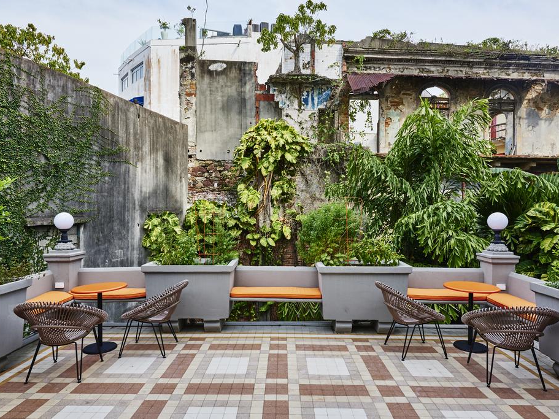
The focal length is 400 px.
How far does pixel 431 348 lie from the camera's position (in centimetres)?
467

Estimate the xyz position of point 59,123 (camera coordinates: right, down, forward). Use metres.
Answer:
(-3.57, -1.41, 6.50)

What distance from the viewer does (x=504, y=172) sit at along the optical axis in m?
7.11

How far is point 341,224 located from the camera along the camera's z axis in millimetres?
6161

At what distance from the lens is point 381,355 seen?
14.6ft

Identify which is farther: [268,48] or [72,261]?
[268,48]

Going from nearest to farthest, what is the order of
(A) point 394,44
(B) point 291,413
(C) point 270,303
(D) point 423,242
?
1. (B) point 291,413
2. (D) point 423,242
3. (C) point 270,303
4. (A) point 394,44

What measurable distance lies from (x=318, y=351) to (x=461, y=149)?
4.43 metres

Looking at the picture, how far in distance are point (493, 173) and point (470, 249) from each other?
6.31 feet

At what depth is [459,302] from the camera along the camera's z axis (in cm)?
518

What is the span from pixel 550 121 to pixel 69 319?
14817mm

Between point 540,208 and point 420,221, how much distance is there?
1.76m

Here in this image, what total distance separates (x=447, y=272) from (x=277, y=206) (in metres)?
4.29

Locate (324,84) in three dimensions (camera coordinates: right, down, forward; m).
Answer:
(1.12, -3.09, 9.95)

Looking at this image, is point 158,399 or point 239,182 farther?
point 239,182

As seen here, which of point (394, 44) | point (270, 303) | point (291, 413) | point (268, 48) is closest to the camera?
point (291, 413)

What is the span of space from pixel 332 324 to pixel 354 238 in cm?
141

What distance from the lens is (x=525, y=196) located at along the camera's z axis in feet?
21.8

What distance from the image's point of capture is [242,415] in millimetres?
3158

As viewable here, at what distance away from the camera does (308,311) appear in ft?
23.7

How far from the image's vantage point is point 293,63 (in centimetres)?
1153

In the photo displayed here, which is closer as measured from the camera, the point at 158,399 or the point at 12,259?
the point at 158,399

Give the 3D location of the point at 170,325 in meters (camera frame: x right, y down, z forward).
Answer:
(-1.31, 1.39, 4.79)
